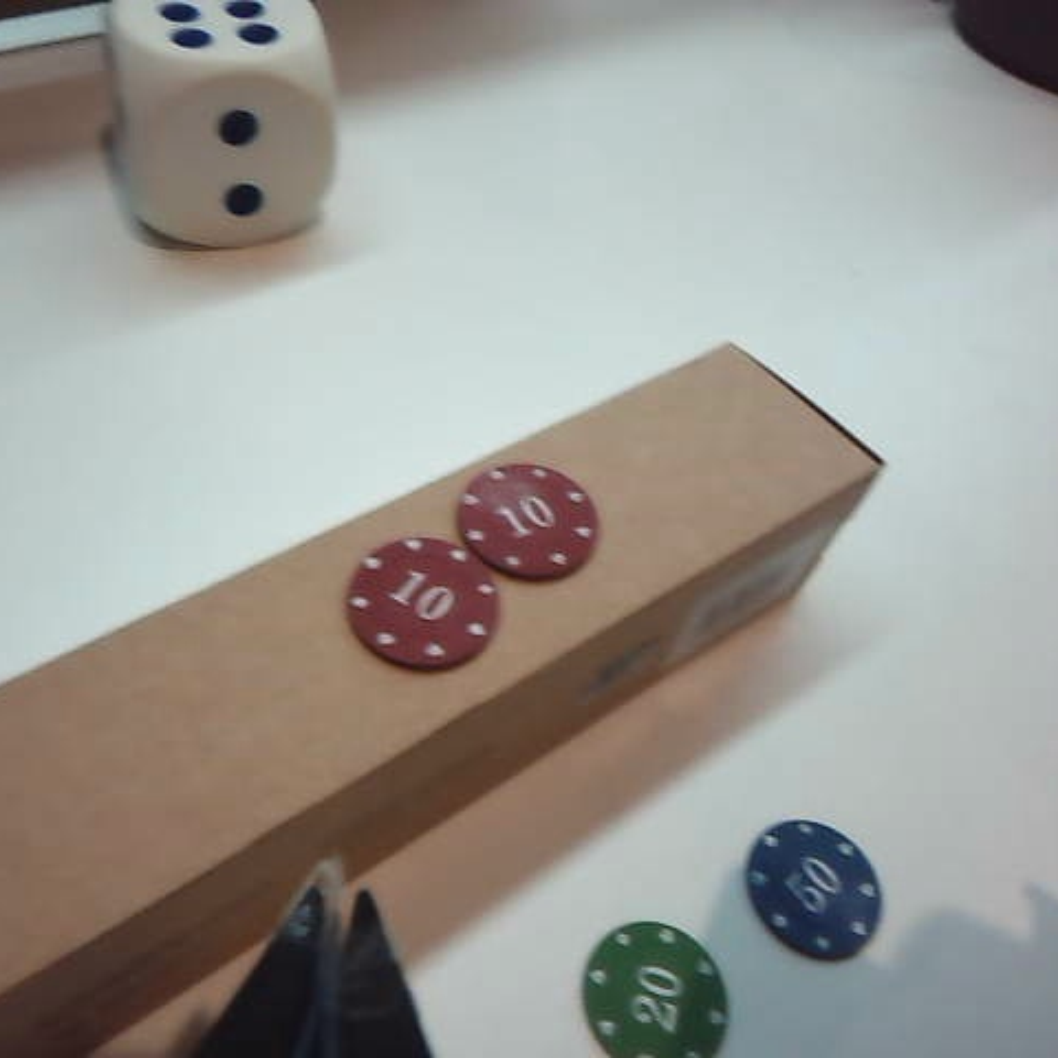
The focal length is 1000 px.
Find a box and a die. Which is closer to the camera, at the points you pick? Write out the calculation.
Box: pixel (18, 871), depth ~ 20.2 cm
Die: pixel (223, 82), depth ~ 37.2 cm
Compare the depths: 20.2 < 37.2
Answer: box
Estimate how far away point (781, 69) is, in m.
0.57
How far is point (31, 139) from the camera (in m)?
0.46
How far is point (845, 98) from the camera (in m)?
0.56
